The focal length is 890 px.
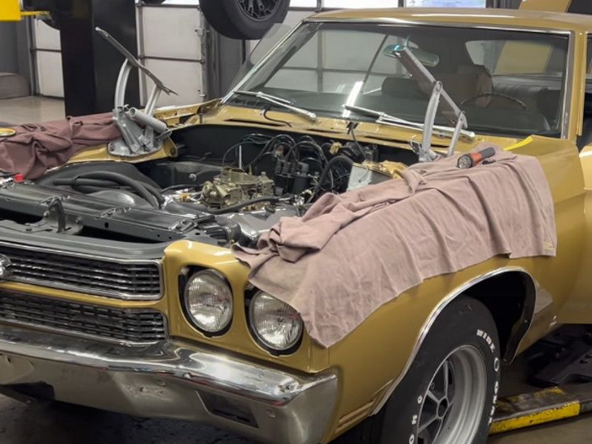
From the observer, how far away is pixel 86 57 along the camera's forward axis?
629 centimetres

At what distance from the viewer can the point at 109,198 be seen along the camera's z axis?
3104 mm

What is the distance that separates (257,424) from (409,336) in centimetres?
48

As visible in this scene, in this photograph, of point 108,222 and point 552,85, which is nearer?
point 108,222

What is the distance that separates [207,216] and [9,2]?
514cm

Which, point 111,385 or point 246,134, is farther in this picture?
point 246,134

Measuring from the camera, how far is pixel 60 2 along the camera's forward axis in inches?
247

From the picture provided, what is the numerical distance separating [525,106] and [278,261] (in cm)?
167

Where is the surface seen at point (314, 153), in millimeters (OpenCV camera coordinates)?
(73, -267, 3496)

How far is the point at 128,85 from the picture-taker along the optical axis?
264 inches

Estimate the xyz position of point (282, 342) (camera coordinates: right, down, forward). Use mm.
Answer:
(-35, 306, 2268)

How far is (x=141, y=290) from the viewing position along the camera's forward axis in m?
2.43

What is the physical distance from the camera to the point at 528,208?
2.90 m

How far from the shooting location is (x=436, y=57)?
12.2ft

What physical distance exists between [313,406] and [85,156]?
1859 mm

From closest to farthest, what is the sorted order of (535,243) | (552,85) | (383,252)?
(383,252) < (535,243) < (552,85)

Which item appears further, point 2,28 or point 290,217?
point 2,28

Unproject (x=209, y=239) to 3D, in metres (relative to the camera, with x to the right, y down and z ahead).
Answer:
(-0.24, 0.05, 2.47)

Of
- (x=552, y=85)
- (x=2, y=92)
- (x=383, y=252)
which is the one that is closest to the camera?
(x=383, y=252)

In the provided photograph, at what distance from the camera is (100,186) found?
335 centimetres

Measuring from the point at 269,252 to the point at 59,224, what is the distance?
0.74m

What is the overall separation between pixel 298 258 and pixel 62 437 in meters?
1.56

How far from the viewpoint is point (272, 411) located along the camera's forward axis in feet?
7.24
